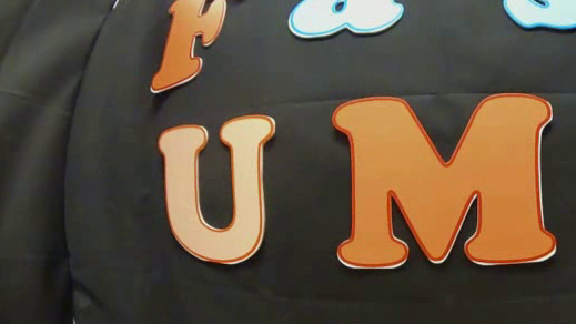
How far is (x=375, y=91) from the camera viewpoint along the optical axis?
623 millimetres

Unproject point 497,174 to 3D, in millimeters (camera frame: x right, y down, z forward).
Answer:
(337, 23, 501)

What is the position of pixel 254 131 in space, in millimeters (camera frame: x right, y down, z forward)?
(-69, -67, 712)

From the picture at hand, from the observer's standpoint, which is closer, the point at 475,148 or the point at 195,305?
the point at 475,148

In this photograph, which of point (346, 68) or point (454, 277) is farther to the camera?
point (346, 68)

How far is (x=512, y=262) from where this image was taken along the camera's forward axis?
0.478 metres

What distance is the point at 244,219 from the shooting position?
27.68 inches

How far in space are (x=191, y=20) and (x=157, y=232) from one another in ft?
1.925

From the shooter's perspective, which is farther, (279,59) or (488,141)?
(279,59)

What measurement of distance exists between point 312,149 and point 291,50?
243mm

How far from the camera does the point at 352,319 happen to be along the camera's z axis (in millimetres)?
595

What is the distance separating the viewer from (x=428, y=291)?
539mm

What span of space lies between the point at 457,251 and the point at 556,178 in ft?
0.741

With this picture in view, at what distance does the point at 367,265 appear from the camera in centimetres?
58.3

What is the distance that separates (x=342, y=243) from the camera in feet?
1.996

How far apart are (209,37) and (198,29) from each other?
0.058 m

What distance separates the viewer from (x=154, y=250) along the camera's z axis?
82.6cm

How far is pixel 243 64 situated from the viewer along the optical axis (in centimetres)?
75.8

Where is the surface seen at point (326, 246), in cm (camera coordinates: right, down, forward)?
(6.4, 17.1, 62.5)

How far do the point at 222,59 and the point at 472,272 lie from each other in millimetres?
719

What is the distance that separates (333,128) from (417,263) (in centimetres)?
31.1
